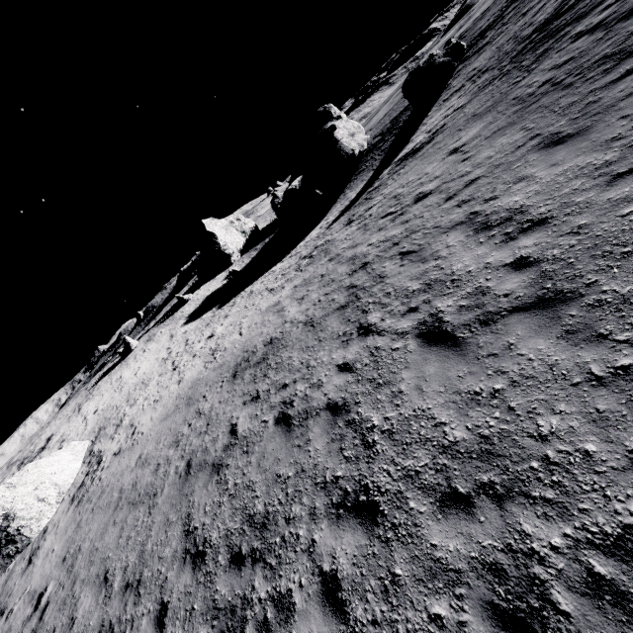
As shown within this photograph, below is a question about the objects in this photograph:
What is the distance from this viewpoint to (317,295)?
12.8 metres

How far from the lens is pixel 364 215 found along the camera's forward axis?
18281mm

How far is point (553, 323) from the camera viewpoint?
172 inches

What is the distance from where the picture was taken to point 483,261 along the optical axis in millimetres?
6434

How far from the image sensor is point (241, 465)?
24.9 feet

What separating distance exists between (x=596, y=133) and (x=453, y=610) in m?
8.69

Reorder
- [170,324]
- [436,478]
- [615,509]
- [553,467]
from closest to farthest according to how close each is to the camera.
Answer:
[615,509] → [553,467] → [436,478] → [170,324]

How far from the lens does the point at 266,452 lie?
7.25 meters

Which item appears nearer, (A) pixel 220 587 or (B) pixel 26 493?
(A) pixel 220 587

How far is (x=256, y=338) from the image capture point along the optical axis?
14383mm

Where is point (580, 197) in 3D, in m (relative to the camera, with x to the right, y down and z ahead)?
(4.68, -2.12, 5.62)

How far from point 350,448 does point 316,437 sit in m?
1.07

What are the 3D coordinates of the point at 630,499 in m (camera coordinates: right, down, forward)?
(2.73, 1.60, 2.75)

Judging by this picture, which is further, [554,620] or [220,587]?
[220,587]

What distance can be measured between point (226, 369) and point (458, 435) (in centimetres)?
1157

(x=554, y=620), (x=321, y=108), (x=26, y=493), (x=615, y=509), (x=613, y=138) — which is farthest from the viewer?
(x=321, y=108)

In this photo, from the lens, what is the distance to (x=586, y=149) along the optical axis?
641 cm

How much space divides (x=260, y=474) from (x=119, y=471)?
10.2 meters

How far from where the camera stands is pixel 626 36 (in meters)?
8.27

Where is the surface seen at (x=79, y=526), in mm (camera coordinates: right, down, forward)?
(-8788, 7798, 11742)

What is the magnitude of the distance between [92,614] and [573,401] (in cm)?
1095

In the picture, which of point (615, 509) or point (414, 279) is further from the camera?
point (414, 279)

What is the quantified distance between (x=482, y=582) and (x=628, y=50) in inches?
465
